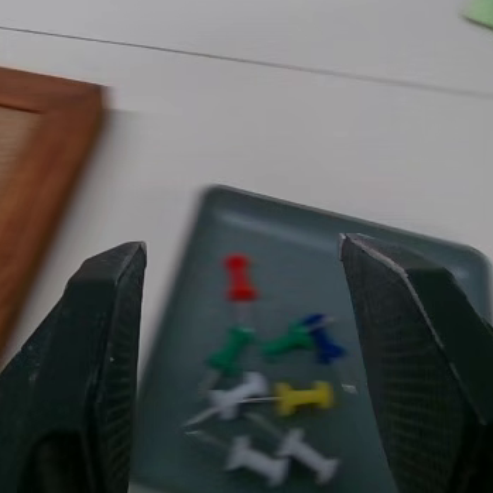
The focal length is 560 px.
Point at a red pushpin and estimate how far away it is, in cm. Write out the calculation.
Location: (243, 294)
Edges: (238, 254), (245, 327)
Size in pixels = sqrt((245 - 238)^2 + (327 - 254)^2) = 73 px
Real size: about 2.3 cm
Distance from the camera = focal length * real size / size in pixels = 560 * 2.3 / 73 = 17.6 cm
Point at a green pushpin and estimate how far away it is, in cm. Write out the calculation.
Location: (297, 339)
Edges: (262, 346), (310, 333)
Size in pixels = sqrt((310 - 262)^2 + (346 - 333)^2) = 50 px
Real size: about 1.5 cm
Distance from the camera = focal length * real size / size in pixels = 560 * 1.5 / 50 = 16.8 cm
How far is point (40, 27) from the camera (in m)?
0.24
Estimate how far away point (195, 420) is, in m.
0.14
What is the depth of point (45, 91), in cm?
19.7
